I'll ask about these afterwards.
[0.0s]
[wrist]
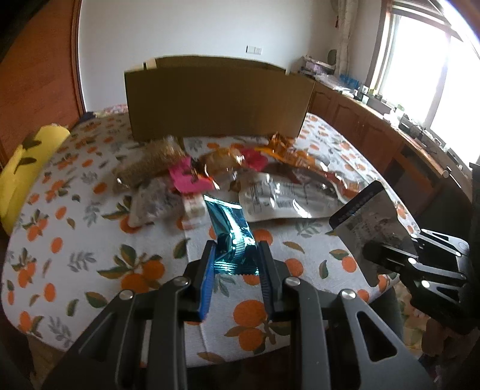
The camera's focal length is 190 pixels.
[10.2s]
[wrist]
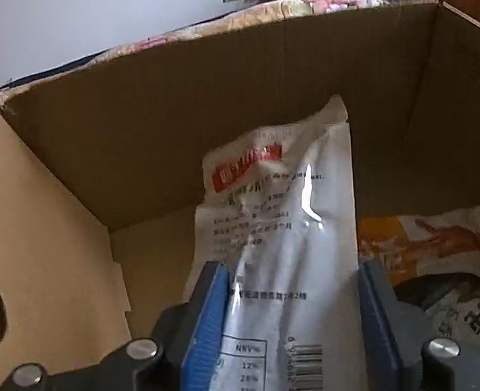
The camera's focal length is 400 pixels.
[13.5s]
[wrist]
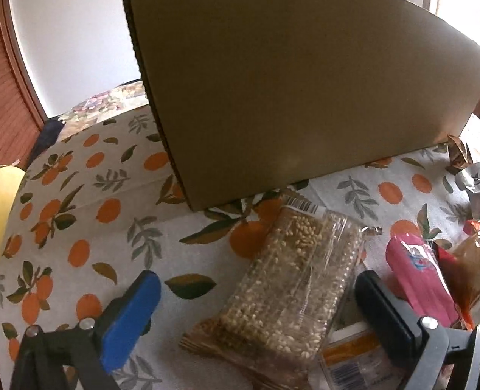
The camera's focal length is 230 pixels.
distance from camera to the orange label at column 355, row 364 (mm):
77
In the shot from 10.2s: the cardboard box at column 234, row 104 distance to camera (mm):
241
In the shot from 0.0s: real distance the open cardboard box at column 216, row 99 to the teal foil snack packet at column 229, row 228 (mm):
197
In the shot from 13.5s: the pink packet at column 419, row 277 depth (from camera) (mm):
76
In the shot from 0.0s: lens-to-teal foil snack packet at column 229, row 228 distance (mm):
114
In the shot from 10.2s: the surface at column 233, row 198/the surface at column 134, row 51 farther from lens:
surface at column 134, row 51
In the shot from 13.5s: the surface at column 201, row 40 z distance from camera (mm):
64
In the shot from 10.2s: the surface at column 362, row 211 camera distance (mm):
270
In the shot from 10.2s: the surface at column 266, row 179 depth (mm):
148
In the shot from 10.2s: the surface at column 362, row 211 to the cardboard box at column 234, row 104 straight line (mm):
115
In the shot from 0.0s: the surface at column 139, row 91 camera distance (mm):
187
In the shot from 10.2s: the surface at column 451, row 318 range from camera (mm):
198
